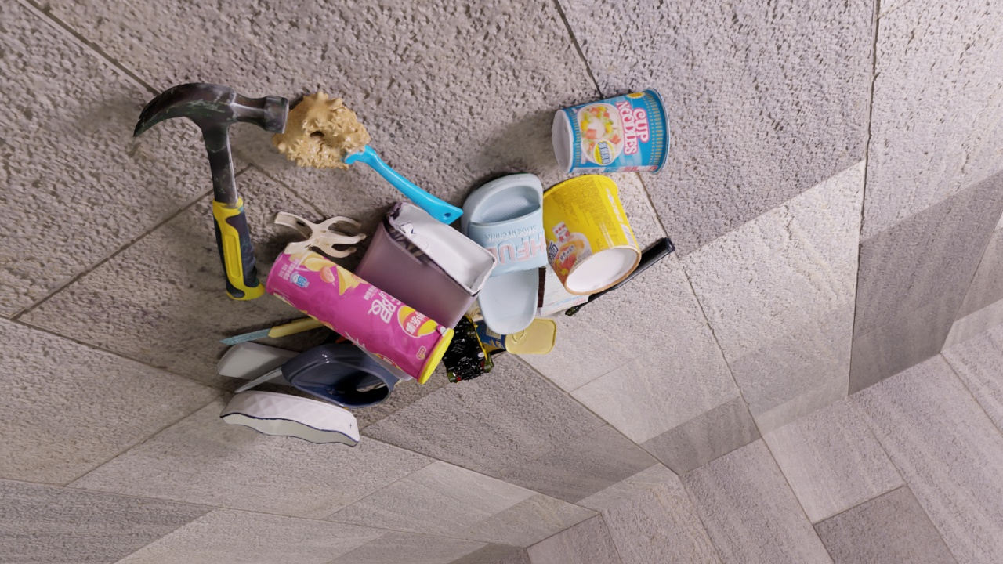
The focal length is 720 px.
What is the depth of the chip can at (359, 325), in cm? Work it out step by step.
Edge pixels: (274, 262), (440, 358)
Real span across the line of sight ≈ 22.0 cm
Span in pixels = √((440 − 274)² + (358 − 262)²) = 192 px
Distance = focal length × real span ÷ span in pixels = 720 × 22.0 ÷ 192 = 82.5 cm
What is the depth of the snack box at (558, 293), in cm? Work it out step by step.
Edge pixels: (538, 296), (589, 296)
Real span across the line of sight ≈ 7.8 cm
Span in pixels = 589 − 538 = 51 px
Distance = focal length × real span ÷ span in pixels = 720 × 7.8 ÷ 51 = 110.1 cm
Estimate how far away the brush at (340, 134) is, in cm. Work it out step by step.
Edge pixels: (305, 95), (446, 224)
Real span across the line of sight ≈ 19.9 cm
Span in pixels = √((446 − 305)² + (224 − 95)²) = 191 px
Distance = focal length × real span ÷ span in pixels = 720 × 19.9 ÷ 191 = 75.0 cm
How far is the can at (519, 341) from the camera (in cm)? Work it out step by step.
Edge pixels: (477, 335), (556, 335)
Real span across the line of sight ≈ 12.2 cm
Span in pixels = 556 − 477 = 79 px
Distance = focal length × real span ÷ span in pixels = 720 × 12.2 ÷ 79 = 111.2 cm
